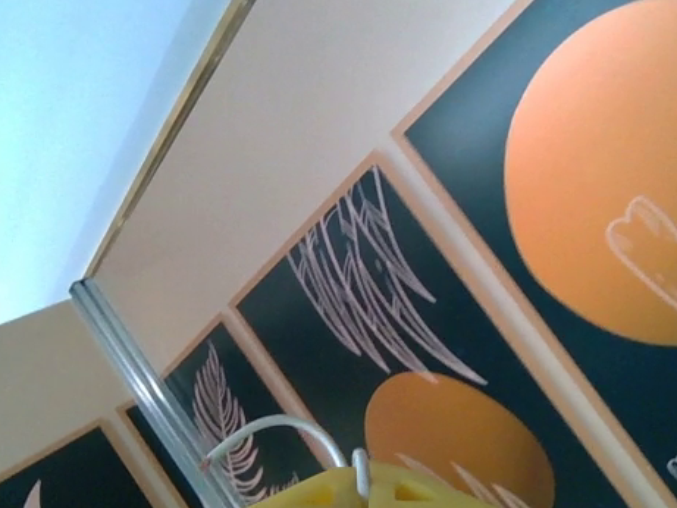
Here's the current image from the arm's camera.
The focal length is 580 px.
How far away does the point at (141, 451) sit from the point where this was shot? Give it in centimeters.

Around 89.1 centimeters.

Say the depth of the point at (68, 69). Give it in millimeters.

About 2186 millimeters.

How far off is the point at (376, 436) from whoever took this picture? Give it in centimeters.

Depth: 68.8 centimeters.

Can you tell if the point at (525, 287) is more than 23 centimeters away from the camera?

yes

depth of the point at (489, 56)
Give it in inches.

About 18.9 inches from the camera.

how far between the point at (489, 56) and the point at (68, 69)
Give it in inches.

Straight line: 82.9 inches.

